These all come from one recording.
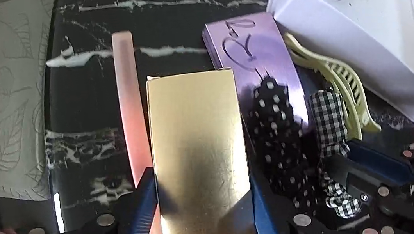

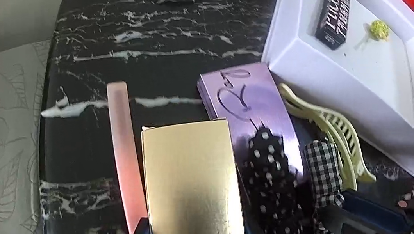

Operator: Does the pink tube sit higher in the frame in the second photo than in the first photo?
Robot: no
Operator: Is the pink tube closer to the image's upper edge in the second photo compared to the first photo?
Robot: no
